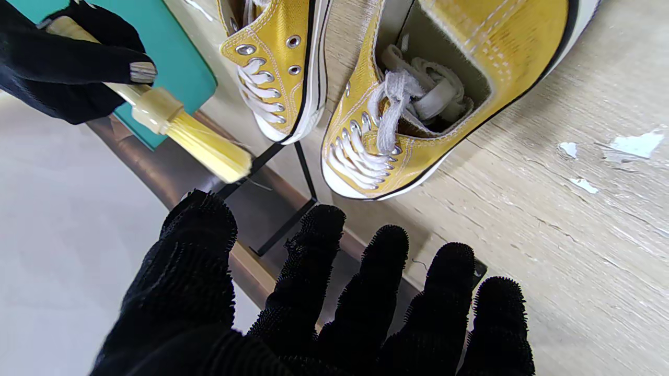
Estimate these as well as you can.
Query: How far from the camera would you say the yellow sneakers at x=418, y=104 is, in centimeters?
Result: 12.3
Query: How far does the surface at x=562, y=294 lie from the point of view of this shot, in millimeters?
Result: 218
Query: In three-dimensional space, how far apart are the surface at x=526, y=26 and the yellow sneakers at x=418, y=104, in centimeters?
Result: 5.3
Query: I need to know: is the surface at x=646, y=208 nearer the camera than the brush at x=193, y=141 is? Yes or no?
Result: yes
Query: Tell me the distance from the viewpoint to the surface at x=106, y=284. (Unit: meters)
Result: 0.516
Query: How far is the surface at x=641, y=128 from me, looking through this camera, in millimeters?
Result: 110
